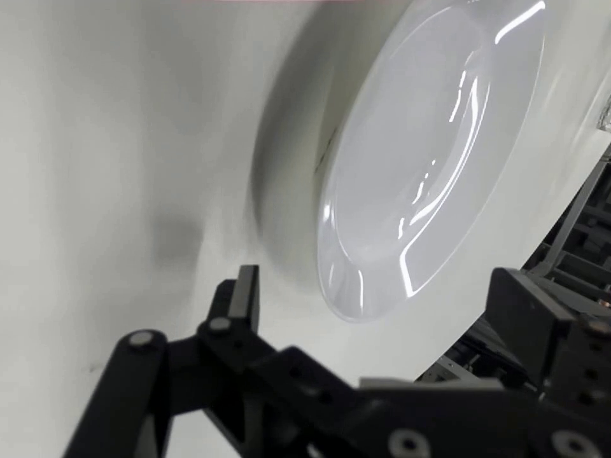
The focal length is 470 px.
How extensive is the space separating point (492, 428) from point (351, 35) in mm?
139

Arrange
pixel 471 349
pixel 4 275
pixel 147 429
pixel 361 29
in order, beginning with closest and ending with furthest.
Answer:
pixel 147 429 → pixel 4 275 → pixel 361 29 → pixel 471 349

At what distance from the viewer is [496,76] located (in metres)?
0.278

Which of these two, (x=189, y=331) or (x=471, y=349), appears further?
(x=471, y=349)

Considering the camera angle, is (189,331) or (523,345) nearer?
(523,345)

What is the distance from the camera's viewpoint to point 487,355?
8.260 feet

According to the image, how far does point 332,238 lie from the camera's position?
0.225 meters

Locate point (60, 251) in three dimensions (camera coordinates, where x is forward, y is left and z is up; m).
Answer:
(0.126, 0.067, -0.006)

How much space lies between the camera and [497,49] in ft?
0.868

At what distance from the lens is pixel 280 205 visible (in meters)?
0.186

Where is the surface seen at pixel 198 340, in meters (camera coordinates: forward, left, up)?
(0.111, 0.026, -0.027)

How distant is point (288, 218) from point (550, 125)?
34.5 centimetres

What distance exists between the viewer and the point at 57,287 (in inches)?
5.11

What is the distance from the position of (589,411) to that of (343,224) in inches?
5.94

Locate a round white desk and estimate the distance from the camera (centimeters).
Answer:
[77,159], 11.8 centimeters

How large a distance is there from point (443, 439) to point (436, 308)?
361mm

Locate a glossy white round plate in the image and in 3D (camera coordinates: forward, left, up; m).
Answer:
(427, 166), at (0.269, -0.070, 0.036)

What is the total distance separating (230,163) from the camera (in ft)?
0.515

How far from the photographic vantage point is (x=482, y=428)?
8.9 centimetres
